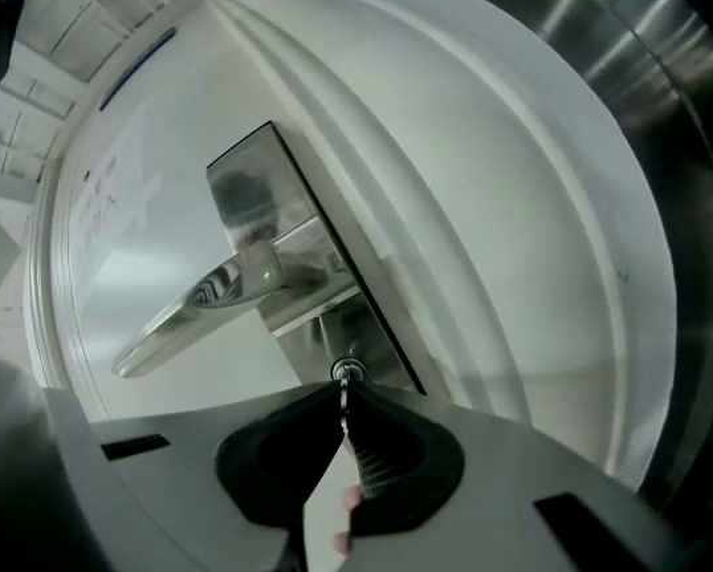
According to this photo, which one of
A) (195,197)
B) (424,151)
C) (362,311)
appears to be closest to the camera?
(424,151)

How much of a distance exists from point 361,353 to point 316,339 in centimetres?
2.9

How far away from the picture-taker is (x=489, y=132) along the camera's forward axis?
0.239ft

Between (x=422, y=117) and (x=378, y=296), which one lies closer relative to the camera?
(x=422, y=117)

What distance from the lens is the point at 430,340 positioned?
0.358 feet

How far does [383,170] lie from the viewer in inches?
3.66

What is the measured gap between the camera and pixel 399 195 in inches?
3.65

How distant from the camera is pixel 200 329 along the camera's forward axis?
2.99 inches

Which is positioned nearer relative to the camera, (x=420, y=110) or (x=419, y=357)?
(x=420, y=110)

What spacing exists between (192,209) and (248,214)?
0.069 m

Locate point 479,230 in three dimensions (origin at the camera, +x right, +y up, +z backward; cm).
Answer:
(5.8, 2.6, -8.4)

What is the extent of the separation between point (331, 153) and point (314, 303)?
0.286 ft

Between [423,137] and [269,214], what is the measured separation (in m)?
0.105

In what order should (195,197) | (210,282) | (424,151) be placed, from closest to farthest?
1. (210,282)
2. (424,151)
3. (195,197)

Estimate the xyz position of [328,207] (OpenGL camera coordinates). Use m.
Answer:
(-0.019, 0.052, -0.127)

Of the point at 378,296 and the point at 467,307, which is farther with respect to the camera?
the point at 378,296

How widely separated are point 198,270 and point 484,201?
7.91 inches

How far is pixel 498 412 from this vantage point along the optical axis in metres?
0.091

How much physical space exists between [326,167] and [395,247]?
0.080m

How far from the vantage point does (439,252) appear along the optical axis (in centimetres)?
9.2

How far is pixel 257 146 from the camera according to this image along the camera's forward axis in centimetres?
12.6

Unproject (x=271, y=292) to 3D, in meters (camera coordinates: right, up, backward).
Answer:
(-0.033, -0.003, -0.072)

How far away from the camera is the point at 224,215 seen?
0.127 metres
